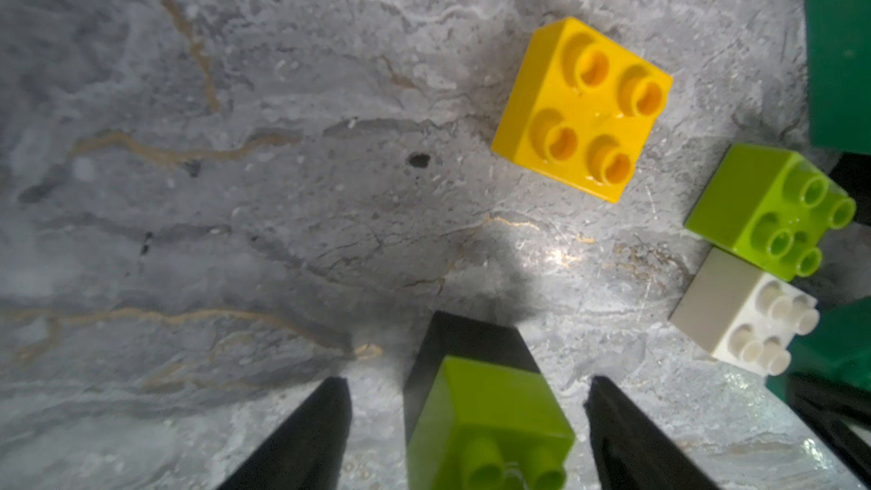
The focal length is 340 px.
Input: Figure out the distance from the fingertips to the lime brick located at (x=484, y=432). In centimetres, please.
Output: 3.1 centimetres.
